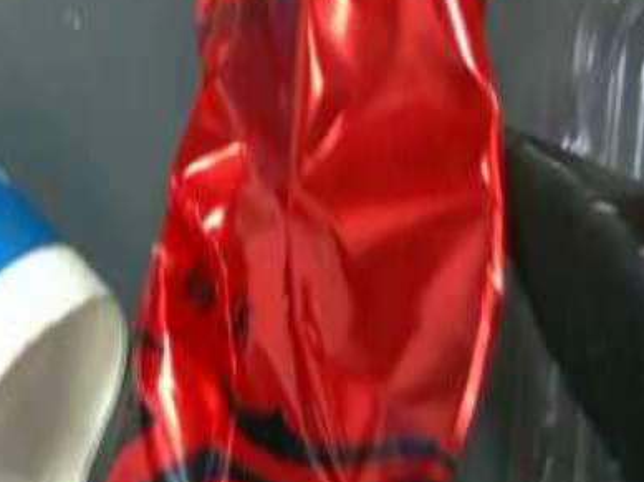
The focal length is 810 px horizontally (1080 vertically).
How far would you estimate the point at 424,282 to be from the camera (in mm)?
130

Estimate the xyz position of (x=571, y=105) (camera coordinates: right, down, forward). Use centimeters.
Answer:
(4.3, -1.8, 15.3)

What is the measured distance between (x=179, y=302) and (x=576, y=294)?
0.226ft

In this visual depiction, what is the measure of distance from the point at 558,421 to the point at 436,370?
0.03 meters

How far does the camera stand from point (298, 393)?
133 mm

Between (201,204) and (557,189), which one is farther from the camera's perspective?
(201,204)

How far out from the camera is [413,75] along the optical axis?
13.2 centimetres

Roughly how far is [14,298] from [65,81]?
9.0 cm

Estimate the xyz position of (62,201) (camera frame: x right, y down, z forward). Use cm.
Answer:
(-7.7, -0.8, 23.1)

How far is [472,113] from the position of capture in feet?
0.42

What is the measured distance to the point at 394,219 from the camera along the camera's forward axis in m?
0.13

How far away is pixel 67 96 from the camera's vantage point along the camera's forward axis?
0.23 meters

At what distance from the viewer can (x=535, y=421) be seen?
151 mm

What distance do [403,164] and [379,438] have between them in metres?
0.03

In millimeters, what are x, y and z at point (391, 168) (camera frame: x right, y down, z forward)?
(10, -9, 132)

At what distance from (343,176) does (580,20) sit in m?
0.05

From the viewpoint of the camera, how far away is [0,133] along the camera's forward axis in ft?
0.82

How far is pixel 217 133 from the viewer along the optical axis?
15.4cm
